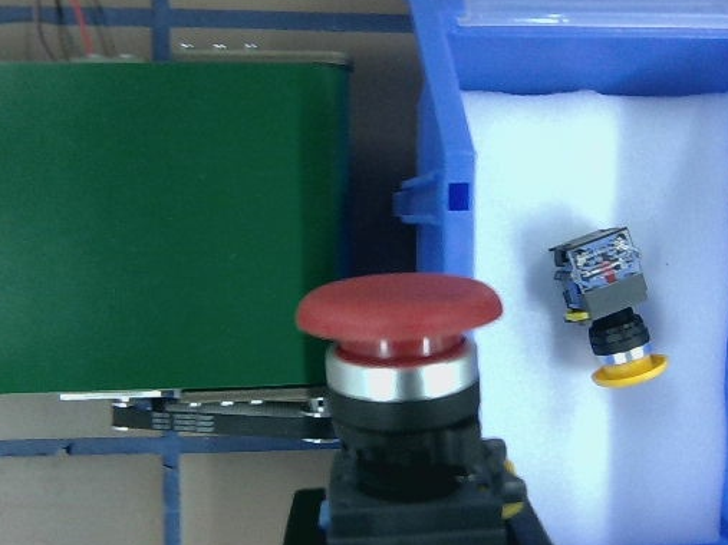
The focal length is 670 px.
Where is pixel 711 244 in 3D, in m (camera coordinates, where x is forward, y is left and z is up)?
(0.367, -0.190, 0.015)

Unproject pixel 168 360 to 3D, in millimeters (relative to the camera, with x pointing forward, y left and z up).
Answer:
(305, 90, -41)

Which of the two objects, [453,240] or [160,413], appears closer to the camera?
[453,240]

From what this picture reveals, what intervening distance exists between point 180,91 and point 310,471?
223mm

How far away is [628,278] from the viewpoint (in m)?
0.332

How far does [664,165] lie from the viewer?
36.3cm

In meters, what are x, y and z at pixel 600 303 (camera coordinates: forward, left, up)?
(0.331, -0.117, -0.015)

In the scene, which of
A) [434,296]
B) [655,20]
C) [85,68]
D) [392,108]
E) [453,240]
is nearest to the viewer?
[434,296]

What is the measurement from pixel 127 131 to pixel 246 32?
0.347 feet

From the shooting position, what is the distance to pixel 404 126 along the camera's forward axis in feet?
1.242

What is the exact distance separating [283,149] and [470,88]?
109 mm

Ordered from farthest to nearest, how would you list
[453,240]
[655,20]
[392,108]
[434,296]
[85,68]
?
1. [392,108]
2. [655,20]
3. [85,68]
4. [453,240]
5. [434,296]

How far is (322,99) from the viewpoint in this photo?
1.002 ft

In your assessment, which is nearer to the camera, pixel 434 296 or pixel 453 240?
pixel 434 296

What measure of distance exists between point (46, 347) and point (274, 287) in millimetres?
107

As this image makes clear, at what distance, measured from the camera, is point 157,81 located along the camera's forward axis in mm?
298

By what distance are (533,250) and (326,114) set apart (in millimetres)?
134

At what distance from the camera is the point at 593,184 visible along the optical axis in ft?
1.180

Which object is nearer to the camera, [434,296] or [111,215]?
[434,296]

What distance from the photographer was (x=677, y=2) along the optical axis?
329mm

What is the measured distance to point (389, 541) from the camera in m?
0.128

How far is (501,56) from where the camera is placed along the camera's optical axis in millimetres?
326

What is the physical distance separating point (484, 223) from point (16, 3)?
275 millimetres
